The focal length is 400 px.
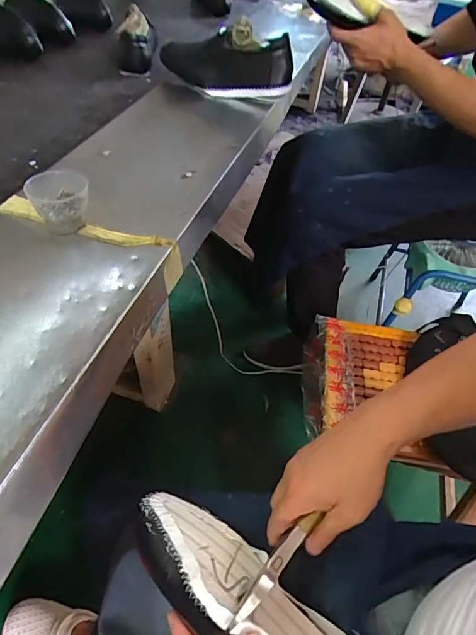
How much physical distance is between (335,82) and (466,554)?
8.049 ft

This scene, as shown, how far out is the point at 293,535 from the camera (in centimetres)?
34.9

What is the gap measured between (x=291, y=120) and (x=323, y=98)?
1.077ft

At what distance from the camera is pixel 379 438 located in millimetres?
356

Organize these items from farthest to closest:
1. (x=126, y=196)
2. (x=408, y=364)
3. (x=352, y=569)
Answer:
1. (x=408, y=364)
2. (x=126, y=196)
3. (x=352, y=569)

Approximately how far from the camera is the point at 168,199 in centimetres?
54.4

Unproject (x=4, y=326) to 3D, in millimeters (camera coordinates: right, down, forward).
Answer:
(-219, 8, 376)

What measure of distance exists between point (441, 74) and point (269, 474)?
3.006 feet

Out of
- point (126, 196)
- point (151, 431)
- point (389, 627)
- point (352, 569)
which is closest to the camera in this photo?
point (389, 627)

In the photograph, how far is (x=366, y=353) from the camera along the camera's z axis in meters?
0.669

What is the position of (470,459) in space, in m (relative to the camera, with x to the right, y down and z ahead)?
(0.305, 0.187, 0.530)

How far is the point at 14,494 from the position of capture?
29.2 cm

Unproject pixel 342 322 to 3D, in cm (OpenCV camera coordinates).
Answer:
(18.5, 0.8, 71.7)

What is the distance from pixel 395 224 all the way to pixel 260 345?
0.492 m

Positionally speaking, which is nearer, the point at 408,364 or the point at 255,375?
the point at 408,364

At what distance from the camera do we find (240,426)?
3.492ft

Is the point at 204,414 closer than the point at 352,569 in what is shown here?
No

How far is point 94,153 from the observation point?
56.4cm

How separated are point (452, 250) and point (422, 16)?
50.9 cm

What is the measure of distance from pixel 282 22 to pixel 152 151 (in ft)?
3.172

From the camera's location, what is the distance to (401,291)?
1.172 metres

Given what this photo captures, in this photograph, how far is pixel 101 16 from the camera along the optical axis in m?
1.037
